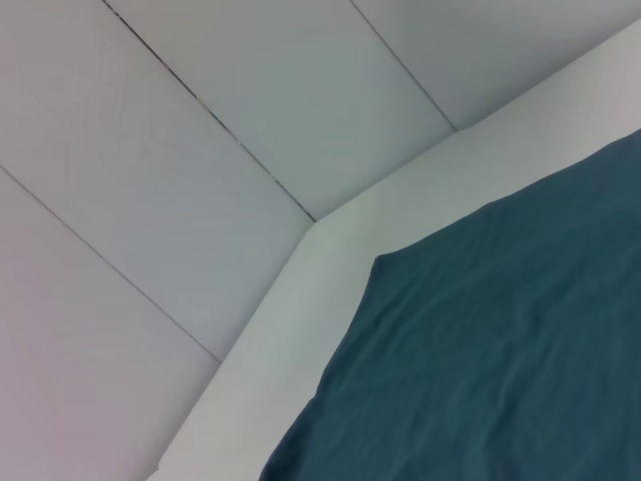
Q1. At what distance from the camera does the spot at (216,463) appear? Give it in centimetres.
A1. About 74.7 cm

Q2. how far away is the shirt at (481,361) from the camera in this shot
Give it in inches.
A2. About 19.6 in

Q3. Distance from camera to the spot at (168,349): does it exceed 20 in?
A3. Yes

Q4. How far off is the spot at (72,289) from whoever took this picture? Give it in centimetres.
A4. About 92.3 cm

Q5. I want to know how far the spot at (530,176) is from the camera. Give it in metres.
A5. About 0.690 m

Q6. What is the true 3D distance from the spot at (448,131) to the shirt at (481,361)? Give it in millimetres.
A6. About 621 mm

